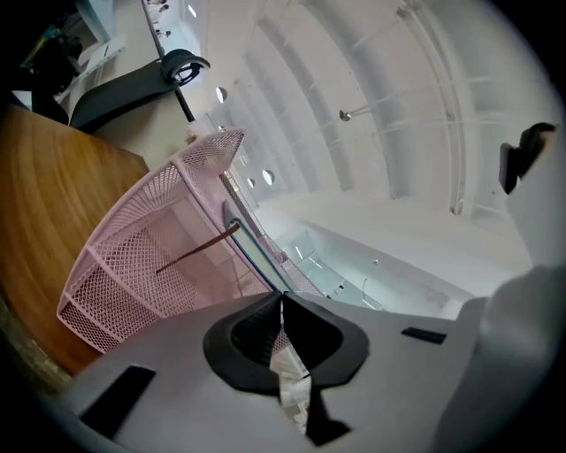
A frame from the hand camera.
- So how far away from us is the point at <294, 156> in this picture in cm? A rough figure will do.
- 414 cm
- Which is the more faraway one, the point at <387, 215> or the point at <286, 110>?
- the point at <286, 110>
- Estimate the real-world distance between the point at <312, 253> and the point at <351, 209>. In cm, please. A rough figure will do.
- 219 cm
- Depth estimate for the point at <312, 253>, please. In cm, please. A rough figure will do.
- 438 cm
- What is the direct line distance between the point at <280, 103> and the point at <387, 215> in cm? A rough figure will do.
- 406 cm
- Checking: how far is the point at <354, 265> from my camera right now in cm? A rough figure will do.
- 336 cm
